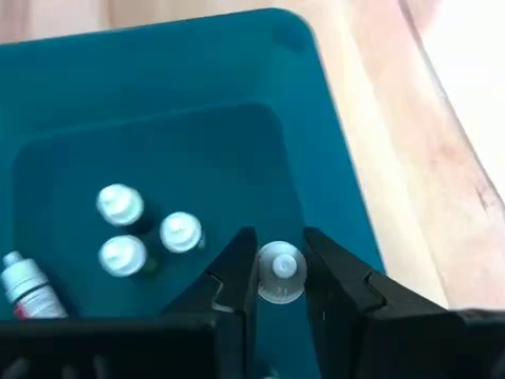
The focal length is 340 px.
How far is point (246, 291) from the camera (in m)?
0.07
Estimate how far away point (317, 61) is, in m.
0.17
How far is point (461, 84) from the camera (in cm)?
23.6
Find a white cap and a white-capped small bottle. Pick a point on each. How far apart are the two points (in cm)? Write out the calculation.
White cap: at (122, 257), depth ≈ 14.8 cm
White-capped small bottle: at (31, 295), depth ≈ 16.4 cm
Difference across the image ≈ 5.5 cm
Depth difference = 16.4 − 14.8 = 1.6 cm
Total distance = √(difference across the image² + depth difference²) = √(5.5² + 1.6²) = 5.7 cm
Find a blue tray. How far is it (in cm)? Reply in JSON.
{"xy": [178, 108], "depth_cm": 21.6}
